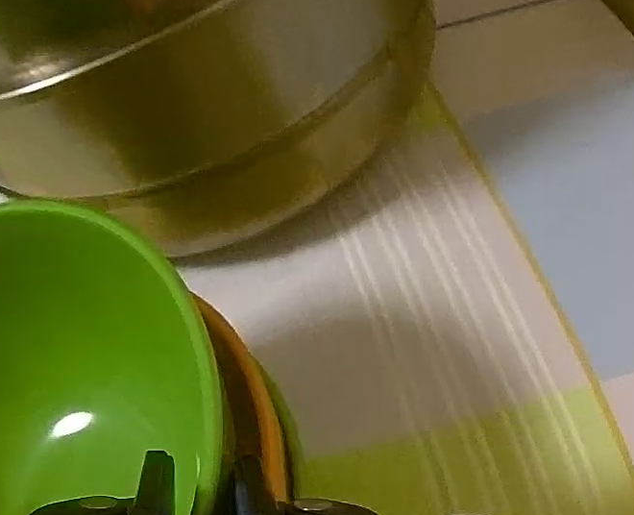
How far into the scene is the spot at column 85, row 418, counting from the camera? Round it. Answer: 19 centimeters, roughly.
What's the length of the vector from the spot at column 85, row 418 to the spot at column 502, row 461? Round it. Answer: About 16 centimeters.
How far are the spot at column 138, row 269 and the spot at column 259, row 180 from each other? Round it. Answer: Around 13 centimeters.
how far is it the spot at column 158, row 6 to the spot at column 282, row 361
Round it. Answer: It comes to 16 centimeters.
Which has more distance from the camera: the spot at column 502, row 461 or the spot at column 454, row 219? Answer: That's the spot at column 454, row 219.
Of the spot at column 259, row 180 and the spot at column 158, row 6, which lies nearer to the camera? Answer: The spot at column 158, row 6 is closer.
